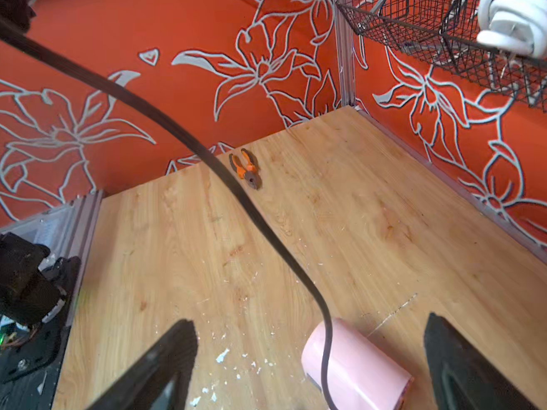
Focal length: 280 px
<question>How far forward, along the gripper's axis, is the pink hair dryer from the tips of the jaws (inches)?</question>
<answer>4.2 in.</answer>
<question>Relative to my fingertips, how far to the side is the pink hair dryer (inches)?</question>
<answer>2.3 in right.</answer>
